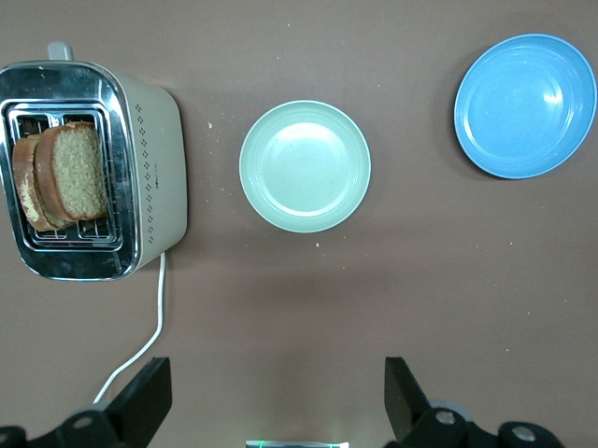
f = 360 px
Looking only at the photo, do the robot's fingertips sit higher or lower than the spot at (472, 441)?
The robot's fingertips are higher in the photo.

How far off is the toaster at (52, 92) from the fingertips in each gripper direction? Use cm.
That's 25.6 cm left, 18.7 cm up and 23.6 cm forward.

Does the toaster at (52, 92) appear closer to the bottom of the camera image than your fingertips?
No.

